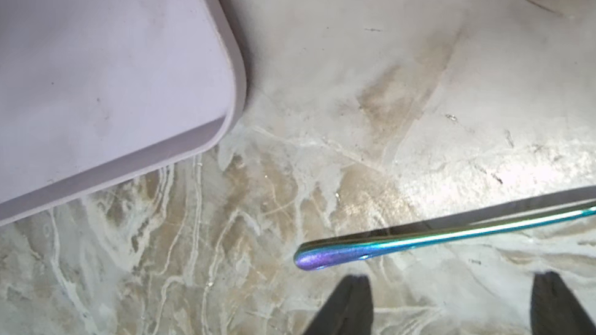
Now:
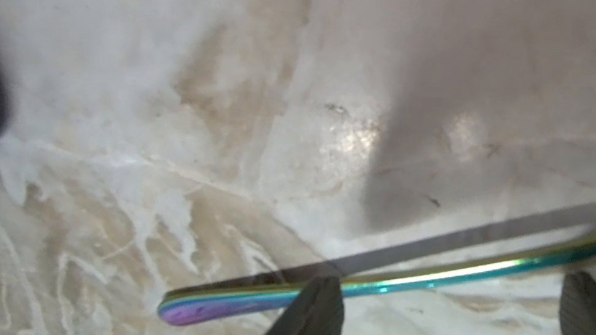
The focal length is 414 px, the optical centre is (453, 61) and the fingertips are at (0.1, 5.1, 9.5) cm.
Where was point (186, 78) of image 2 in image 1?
[367, 93]
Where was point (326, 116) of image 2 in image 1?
[444, 121]
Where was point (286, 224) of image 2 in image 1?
[402, 193]
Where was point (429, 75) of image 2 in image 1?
[507, 102]
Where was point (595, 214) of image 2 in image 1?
[594, 193]
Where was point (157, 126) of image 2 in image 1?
[339, 121]
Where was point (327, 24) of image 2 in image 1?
[456, 70]
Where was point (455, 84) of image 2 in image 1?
[521, 108]
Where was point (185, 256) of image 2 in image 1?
[326, 214]
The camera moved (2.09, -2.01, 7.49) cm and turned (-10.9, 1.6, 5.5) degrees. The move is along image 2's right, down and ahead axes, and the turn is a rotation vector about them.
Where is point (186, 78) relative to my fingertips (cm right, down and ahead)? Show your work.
Same point in image 1: (367, 93)
Lens distortion: small
With the camera's turn undone = (367, 93) rotated by (10.9, -1.6, -5.5) degrees = (354, 23)
Shift in x = 354 - 186 = 168 px
Pixels from centre = 354 - 453 = -99 px
Depth = (focal length × move right - pixels from centre × move ahead) / shift = (414 × 2.09 - (-99) × 7.49) / 168 = (865.26 - (-741.51)) / 168 = 1606.77 / 168 = 9.6 cm
Right of the camera = (x - centre x) × depth / focal length = (186 - 453) × 9.6 / 414 = -6.2 cm
Down from the camera = (y - centre y) × depth / focal length = (78 - 61) × 9.6 / 414 = 0.4 cm
From the fingertips = (right, down, depth) - fingertips = (-6.2, 0.4, 9.6) - (0.1, 5.1, 9.5) = (-6.3, -4.7, 0.1) cm
Between the fingers? no
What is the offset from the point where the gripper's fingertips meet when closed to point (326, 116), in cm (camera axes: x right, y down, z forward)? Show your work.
Same point in image 1: (444, 121)
Lens distortion: small
With the camera's turn undone = (444, 121) rotated by (10.9, -1.6, -5.5) degrees = (435, 43)
Shift in x = 435 - 326 = 109 px
Pixels from centre = 435 - 453 = -18 px
Depth = (focal length × move right - pixels from centre × move ahead) / shift = (414 × 2.09 - (-18) × 7.49) / 109 = (865.26 - (-134.82)) / 109 = 1000.08 / 109 = 9.2 cm
Right of the camera = (x - centre x) × depth / focal length = (326 - 453) × 9.2 / 414 = -2.8 cm
Down from the camera = (y - centre y) × depth / focal length = (116 - 61) × 9.2 / 414 = 1.2 cm
From the fingertips = (right, down, depth) - fingertips = (-2.8, 1.2, 9.2) - (0.1, 5.1, 9.5) = (-2.9, -3.9, -0.3) cm
Between the fingers? no
